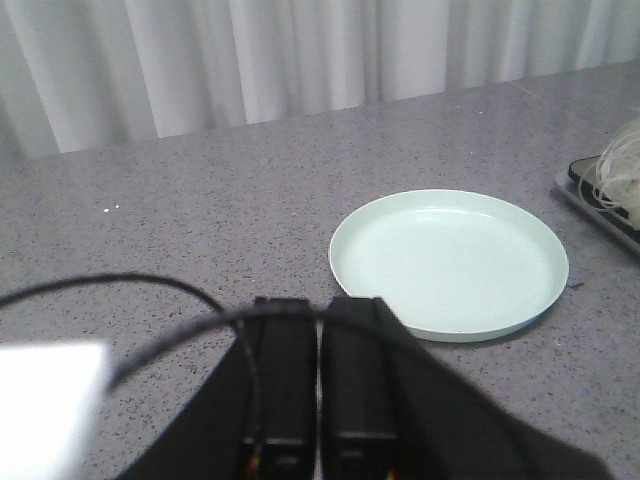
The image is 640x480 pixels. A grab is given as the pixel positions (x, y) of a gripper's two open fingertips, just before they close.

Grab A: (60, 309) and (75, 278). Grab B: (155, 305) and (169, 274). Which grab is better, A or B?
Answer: B

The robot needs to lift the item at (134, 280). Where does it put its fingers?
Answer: [[128, 305], [155, 270]]

